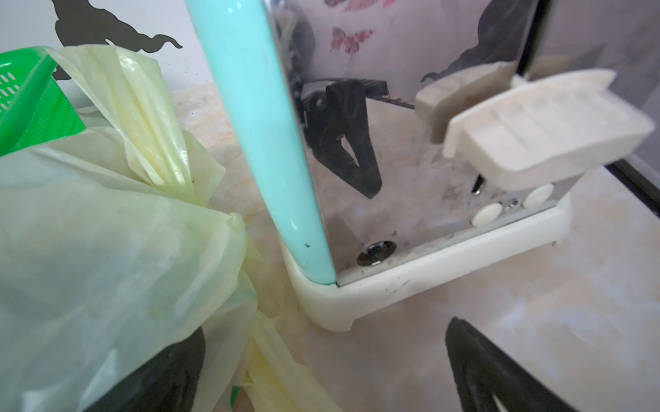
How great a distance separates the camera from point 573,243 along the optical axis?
174mm

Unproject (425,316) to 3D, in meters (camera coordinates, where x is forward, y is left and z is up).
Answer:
(0.161, -0.059, -0.063)

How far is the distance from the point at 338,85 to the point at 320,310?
0.12 metres

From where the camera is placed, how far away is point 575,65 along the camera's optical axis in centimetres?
8.3

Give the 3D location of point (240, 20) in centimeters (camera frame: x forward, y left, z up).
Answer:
(5.4, 2.0, 3.9)

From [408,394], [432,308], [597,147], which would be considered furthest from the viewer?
[432,308]

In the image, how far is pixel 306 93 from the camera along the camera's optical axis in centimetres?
6.7

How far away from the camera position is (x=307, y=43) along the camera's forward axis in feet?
0.20

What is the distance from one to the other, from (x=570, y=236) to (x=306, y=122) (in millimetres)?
206

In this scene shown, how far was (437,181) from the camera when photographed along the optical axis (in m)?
0.10

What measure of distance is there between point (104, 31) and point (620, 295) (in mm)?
613

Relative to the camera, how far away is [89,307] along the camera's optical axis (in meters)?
0.08

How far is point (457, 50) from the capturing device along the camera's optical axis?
7.0cm

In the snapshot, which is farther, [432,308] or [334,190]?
[432,308]

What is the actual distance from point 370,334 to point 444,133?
12.2cm

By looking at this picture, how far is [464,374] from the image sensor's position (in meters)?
0.09

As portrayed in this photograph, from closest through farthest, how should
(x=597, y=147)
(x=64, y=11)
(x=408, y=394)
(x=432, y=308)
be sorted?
(x=597, y=147), (x=408, y=394), (x=432, y=308), (x=64, y=11)

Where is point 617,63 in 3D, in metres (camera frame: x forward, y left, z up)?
(0.087, -0.100, 0.046)

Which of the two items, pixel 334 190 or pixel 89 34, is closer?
pixel 334 190

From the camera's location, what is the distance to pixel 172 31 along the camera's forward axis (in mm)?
359

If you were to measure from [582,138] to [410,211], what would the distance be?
2.25 inches

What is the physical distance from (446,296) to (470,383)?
0.08 metres

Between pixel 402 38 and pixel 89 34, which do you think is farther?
pixel 89 34
